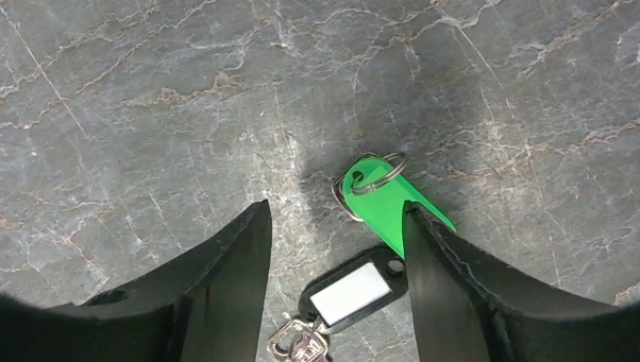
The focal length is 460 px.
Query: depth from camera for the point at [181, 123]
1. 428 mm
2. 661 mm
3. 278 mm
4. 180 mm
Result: 4.
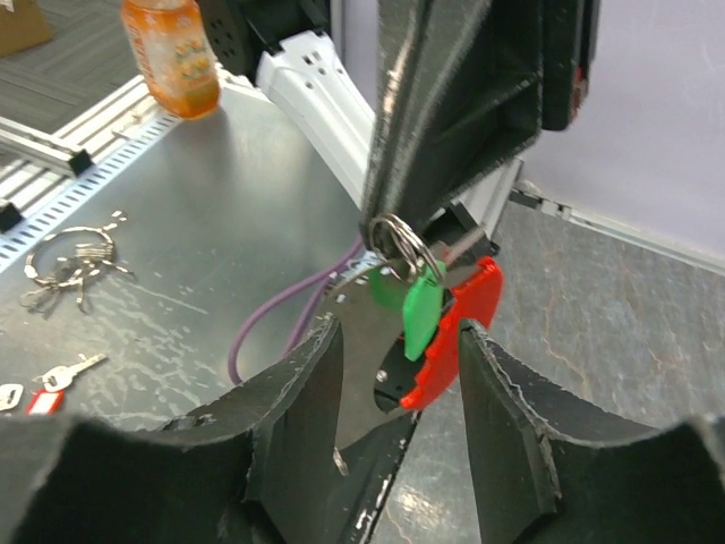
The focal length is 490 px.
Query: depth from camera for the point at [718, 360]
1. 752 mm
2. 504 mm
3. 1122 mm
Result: 2.
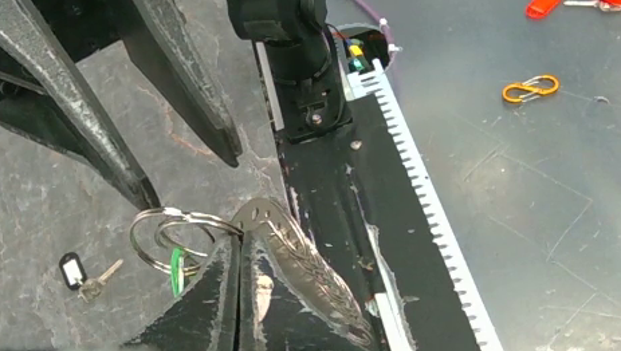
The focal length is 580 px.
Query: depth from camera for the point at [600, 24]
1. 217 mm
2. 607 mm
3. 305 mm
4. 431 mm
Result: 2.
